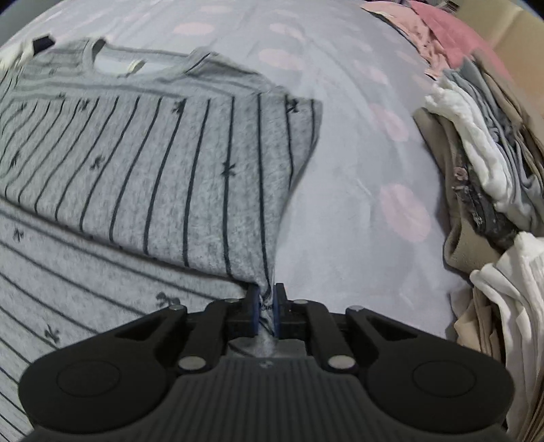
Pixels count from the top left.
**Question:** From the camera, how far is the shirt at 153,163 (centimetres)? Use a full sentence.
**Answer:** The camera is separated from the shirt at 153,163 by 19 cm.

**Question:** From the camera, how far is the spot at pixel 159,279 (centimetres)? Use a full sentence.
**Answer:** The camera is separated from the spot at pixel 159,279 by 16 cm.

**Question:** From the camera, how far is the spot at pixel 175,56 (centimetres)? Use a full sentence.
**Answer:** The camera is separated from the spot at pixel 175,56 by 29 cm.

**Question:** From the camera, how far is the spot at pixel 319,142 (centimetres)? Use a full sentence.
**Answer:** The camera is separated from the spot at pixel 319,142 by 26 cm.

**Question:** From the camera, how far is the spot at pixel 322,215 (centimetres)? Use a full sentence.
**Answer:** The camera is separated from the spot at pixel 322,215 by 22 cm.

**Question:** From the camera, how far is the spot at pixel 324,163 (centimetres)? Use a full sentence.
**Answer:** The camera is separated from the spot at pixel 324,163 by 25 cm.

